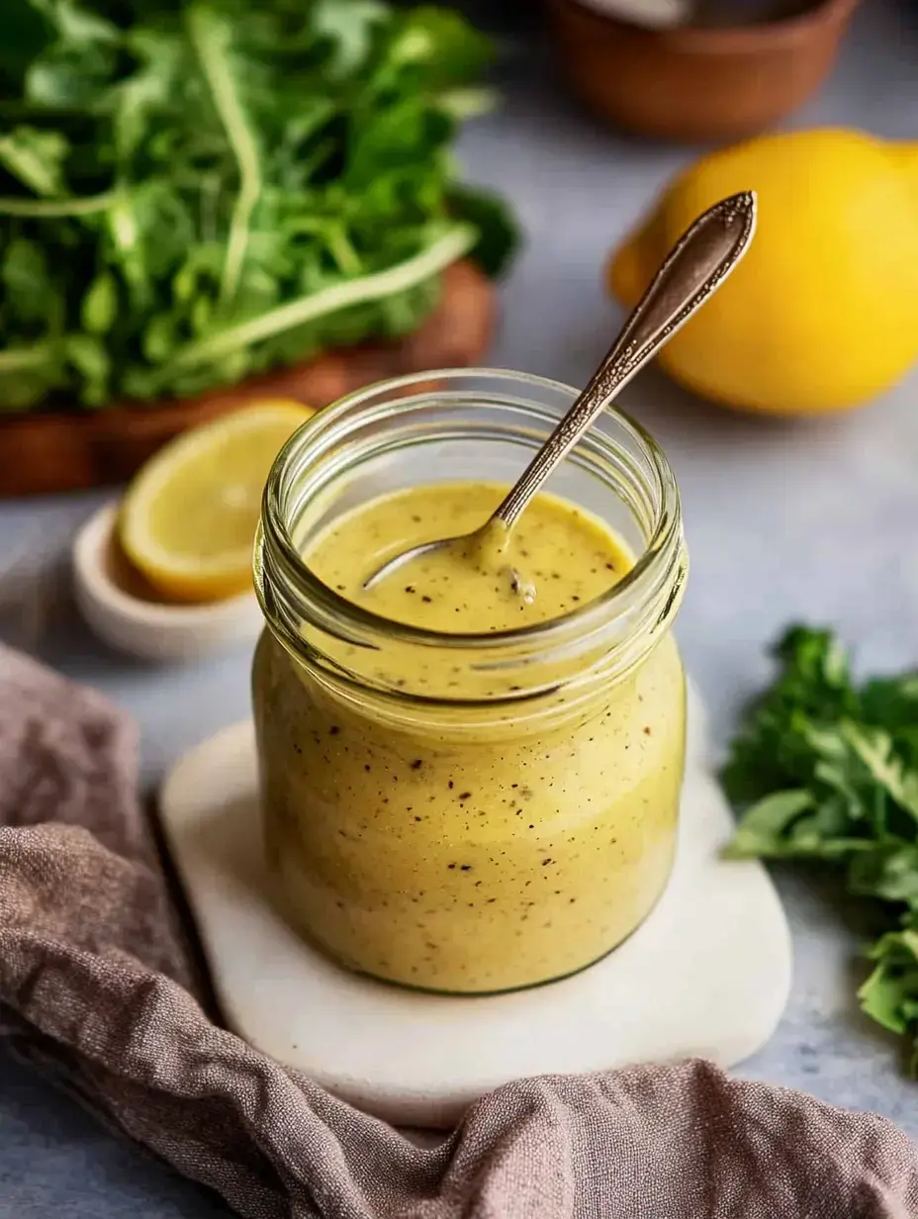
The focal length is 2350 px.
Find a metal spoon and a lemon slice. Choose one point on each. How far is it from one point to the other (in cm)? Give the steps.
Metal spoon: at (619, 362), depth ≈ 40.3 cm
Lemon slice: at (206, 501), depth ≈ 51.9 cm
Offset across the image ≈ 8.5 cm
Depth offset = 51.9 − 40.3 = 11.6 cm
Straight-line distance = √(offset across the image² + depth offset²) = √(8.5² + 11.6²) = 14.4 cm
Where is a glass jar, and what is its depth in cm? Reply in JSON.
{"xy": [483, 766], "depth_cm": 39.0}
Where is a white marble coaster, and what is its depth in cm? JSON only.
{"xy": [493, 1036], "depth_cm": 41.9}
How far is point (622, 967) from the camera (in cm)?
43.0
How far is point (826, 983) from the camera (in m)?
0.45
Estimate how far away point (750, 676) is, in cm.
51.0
